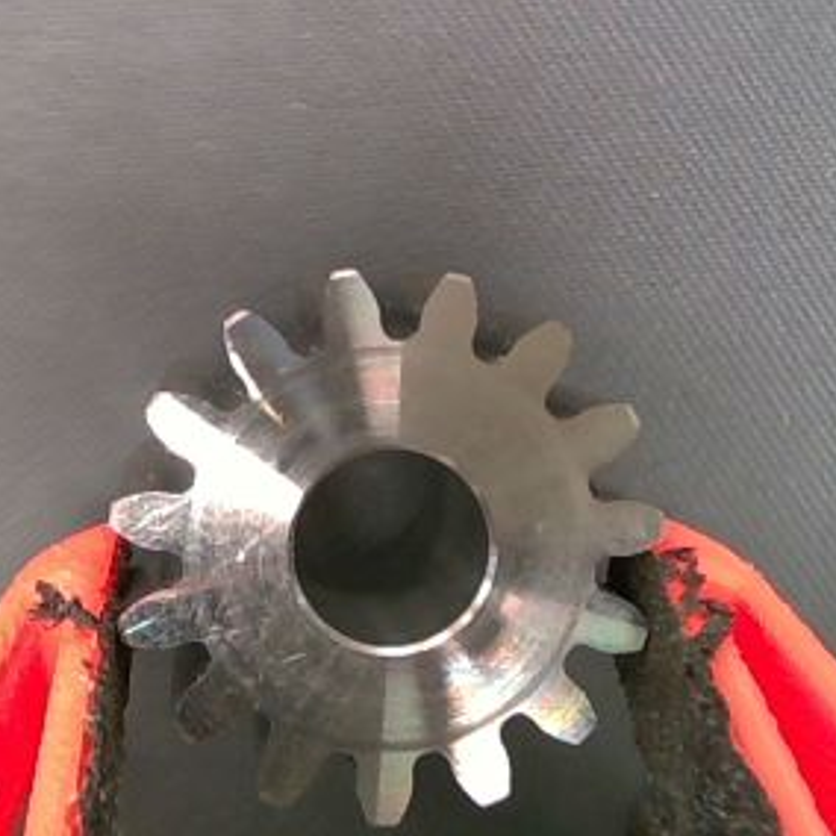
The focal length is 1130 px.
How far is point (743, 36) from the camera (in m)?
0.120
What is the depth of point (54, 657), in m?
0.077
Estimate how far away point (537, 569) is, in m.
0.083
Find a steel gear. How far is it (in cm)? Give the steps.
Position in the image: (419, 419)
Edge pixels: (130, 540), (621, 554)
Span in the image = √((621 - 130)² + (554 - 540)²) = 491 px
Actual span ≈ 3.7 cm
Distance = focal length · actual span / span in the image = 1130 · 3.7 / 491 = 8.5 cm
